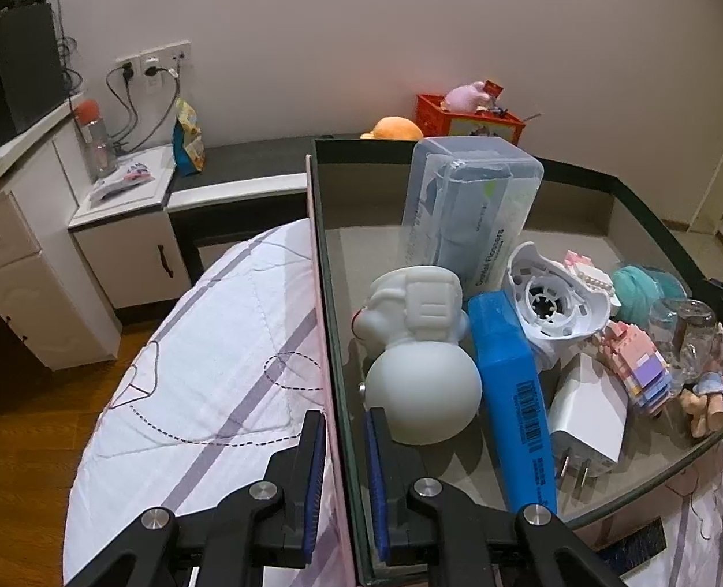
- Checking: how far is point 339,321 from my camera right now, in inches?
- 7.3 inches
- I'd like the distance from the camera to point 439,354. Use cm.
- 12.5 centimetres
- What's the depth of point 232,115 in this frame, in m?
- 1.014 metres
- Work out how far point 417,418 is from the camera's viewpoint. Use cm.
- 11.8 centimetres
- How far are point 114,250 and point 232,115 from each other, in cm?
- 57.0 centimetres
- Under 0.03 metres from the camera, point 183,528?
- no
